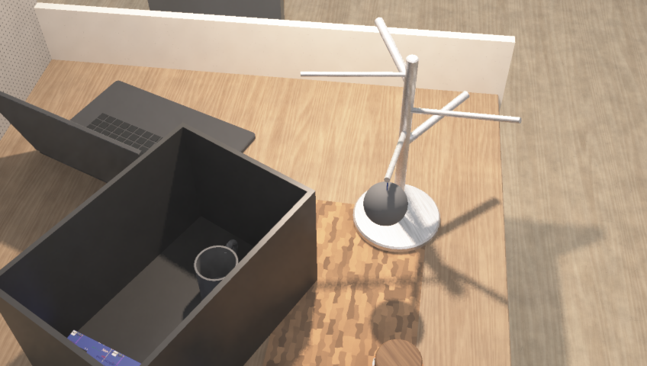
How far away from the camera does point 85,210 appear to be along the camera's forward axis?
103.6cm

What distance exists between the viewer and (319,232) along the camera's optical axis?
128.0 cm

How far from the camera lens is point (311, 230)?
3.609 feet

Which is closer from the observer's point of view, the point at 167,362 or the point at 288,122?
the point at 167,362

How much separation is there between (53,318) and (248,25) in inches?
28.00

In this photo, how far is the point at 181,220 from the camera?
4.121 ft

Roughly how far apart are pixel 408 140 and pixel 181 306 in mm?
452

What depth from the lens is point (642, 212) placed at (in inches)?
89.49

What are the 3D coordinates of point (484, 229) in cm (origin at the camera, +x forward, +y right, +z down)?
(128.1, 28.5, 8.3)

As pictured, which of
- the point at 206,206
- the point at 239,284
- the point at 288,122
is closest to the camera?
the point at 239,284

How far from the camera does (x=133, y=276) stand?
120.8 centimetres

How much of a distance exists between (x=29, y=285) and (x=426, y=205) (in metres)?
0.671

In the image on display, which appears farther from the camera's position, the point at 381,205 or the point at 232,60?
the point at 232,60

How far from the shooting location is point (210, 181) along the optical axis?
120.4 centimetres

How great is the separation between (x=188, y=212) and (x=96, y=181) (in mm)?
225

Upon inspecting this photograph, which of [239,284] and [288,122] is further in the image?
[288,122]

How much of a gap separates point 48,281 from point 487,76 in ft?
3.088

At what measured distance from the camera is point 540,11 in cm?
303.3

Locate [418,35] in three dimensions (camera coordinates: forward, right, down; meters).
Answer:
(1.451, 0.190, -0.296)

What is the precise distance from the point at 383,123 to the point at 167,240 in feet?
1.650

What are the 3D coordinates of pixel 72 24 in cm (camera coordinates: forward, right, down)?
(154.8, -53.5, -33.8)

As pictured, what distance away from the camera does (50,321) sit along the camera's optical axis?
1077 mm

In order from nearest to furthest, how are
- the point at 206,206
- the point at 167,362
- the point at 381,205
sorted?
the point at 167,362 → the point at 381,205 → the point at 206,206
